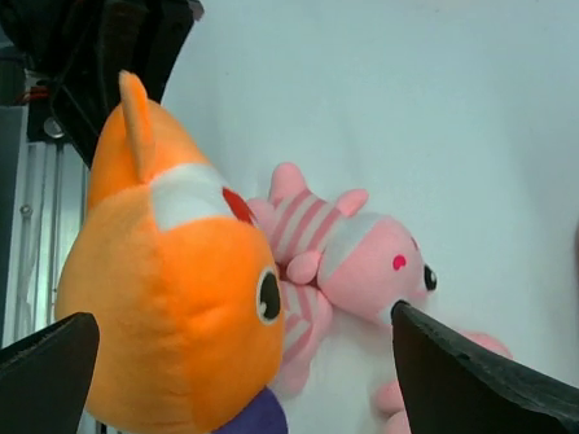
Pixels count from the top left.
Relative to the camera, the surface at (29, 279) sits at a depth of 49 centimeters.
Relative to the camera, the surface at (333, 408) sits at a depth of 48 centimeters.
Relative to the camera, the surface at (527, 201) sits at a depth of 61 centimeters.
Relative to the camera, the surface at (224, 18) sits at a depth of 68 centimeters.
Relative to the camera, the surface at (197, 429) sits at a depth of 20 centimeters.
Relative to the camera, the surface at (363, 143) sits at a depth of 62 centimeters.
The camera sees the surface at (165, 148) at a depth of 23 centimeters.
